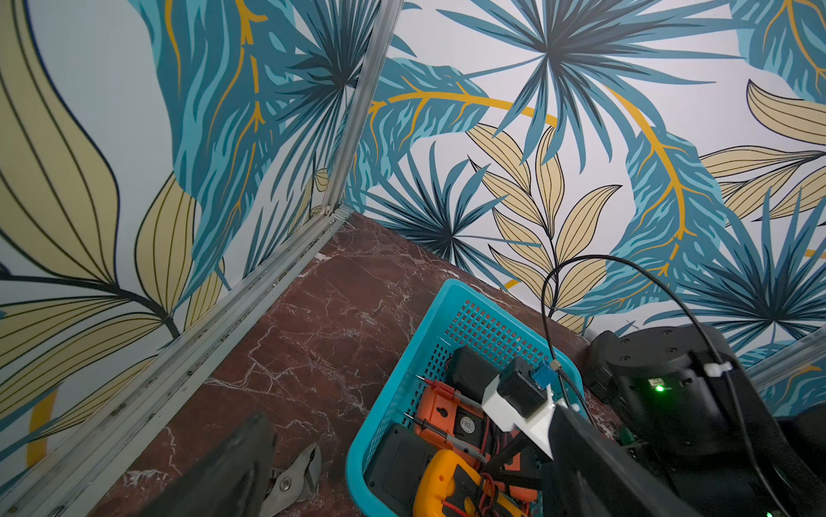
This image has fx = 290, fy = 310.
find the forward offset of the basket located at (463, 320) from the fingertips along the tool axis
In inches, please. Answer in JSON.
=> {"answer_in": 14.0}
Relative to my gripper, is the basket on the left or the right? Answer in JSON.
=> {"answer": "right"}
